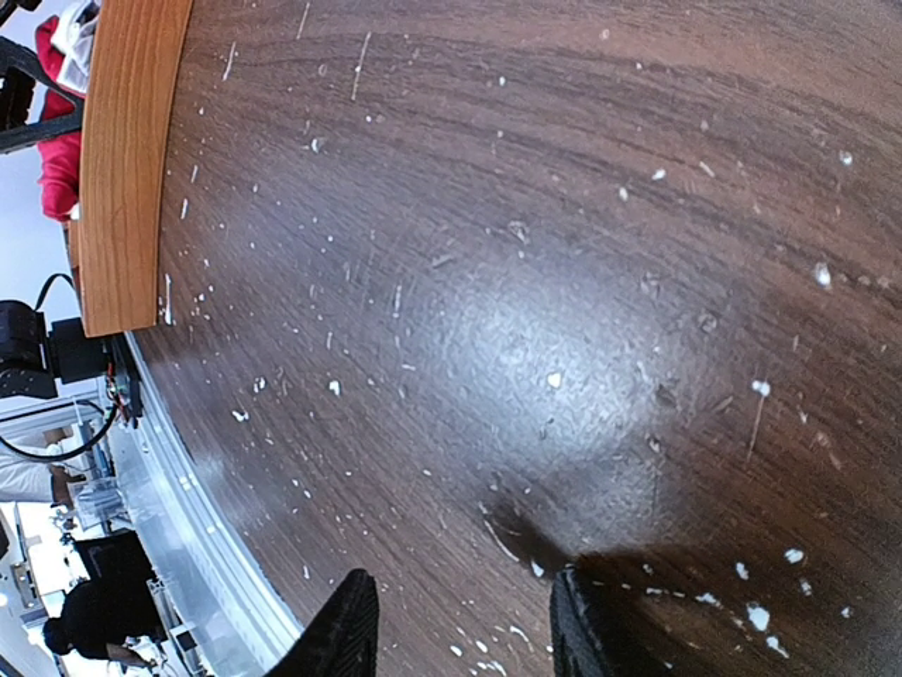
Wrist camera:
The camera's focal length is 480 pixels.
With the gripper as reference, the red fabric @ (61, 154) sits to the left.
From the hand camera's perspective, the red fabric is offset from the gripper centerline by 10.6 centimeters up.
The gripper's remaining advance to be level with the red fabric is 16.4 centimeters.
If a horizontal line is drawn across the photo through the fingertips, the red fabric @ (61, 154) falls above it.
